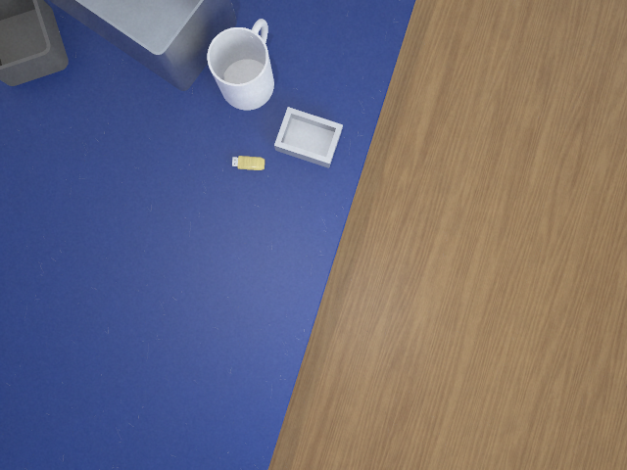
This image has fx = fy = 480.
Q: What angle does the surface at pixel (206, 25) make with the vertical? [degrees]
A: 0 deg
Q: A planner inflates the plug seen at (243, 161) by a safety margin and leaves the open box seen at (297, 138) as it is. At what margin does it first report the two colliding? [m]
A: 0.02 meters
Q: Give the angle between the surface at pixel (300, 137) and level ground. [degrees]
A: 0 deg
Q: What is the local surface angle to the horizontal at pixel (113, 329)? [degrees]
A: 0 deg
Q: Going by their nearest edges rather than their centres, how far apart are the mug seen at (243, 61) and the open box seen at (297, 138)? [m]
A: 0.04 meters
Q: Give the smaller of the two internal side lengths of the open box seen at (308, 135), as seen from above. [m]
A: 0.05 meters
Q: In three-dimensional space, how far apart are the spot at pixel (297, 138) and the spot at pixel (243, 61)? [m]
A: 0.15 meters
